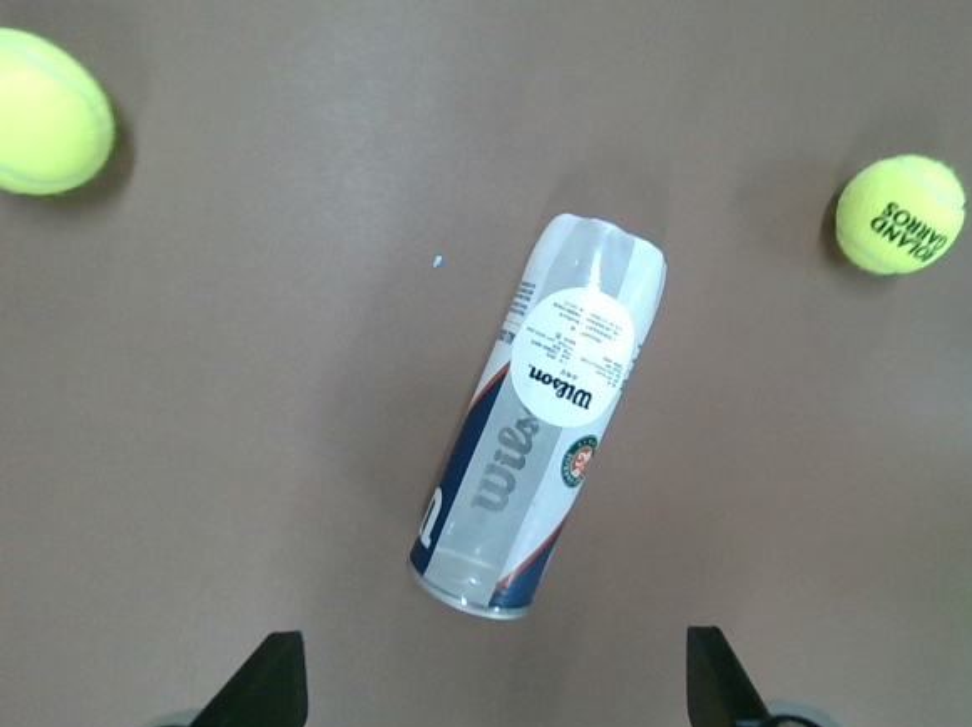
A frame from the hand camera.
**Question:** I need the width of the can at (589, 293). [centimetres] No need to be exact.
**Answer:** Probably around 7 cm.

